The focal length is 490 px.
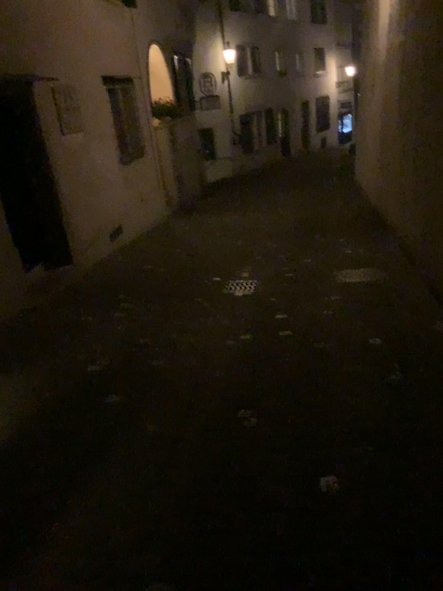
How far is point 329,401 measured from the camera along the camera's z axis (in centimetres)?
277

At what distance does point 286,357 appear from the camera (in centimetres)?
345

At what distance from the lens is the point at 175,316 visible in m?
4.53

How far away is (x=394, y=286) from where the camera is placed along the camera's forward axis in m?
4.48

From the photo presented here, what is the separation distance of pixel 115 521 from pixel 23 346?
2.35 metres

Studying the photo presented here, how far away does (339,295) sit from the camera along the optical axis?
448 cm

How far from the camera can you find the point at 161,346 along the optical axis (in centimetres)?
388

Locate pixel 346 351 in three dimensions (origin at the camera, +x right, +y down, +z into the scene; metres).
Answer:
(0.87, 0.43, 3.38)

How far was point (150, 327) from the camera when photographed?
14.1ft

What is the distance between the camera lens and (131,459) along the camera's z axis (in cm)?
248

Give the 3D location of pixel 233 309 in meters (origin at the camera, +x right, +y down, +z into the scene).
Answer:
(0.12, 0.19, 4.55)

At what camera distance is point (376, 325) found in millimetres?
3781

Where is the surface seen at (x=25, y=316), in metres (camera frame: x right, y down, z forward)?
(-1.93, 0.27, 4.84)

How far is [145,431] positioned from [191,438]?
284 millimetres
